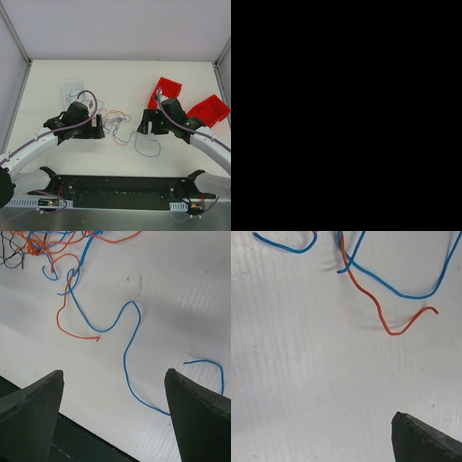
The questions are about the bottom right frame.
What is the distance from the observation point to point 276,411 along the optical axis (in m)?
0.240

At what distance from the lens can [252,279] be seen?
21.0 centimetres

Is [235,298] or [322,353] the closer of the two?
[235,298]

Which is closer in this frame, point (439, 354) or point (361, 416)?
point (361, 416)

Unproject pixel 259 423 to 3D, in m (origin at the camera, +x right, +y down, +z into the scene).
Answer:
(-0.056, 0.049, 0.236)

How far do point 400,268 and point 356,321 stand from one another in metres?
0.045

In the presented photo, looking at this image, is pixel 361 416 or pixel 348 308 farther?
pixel 361 416

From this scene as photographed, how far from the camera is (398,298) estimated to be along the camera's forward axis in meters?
0.264

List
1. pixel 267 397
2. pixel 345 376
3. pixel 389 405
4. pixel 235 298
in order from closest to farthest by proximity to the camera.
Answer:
pixel 235 298, pixel 267 397, pixel 345 376, pixel 389 405

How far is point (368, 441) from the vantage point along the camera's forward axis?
28.5cm

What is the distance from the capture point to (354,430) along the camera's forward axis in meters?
0.276

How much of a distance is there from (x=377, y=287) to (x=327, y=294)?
0.117ft

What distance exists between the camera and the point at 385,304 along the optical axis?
0.260 metres

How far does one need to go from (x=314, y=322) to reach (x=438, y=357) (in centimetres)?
10.9

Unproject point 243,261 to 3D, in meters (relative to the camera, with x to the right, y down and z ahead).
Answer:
(-0.056, -0.047, 0.205)

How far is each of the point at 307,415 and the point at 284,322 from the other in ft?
0.219

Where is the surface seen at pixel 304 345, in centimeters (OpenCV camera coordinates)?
(-2.7, -0.1, 23.8)

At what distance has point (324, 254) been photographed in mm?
229

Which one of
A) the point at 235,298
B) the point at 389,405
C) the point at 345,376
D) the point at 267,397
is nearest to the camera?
the point at 235,298

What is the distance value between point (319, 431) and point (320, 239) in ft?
0.414

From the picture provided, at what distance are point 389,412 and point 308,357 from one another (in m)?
0.084

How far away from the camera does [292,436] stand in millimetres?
251

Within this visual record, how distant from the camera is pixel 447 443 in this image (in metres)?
0.110
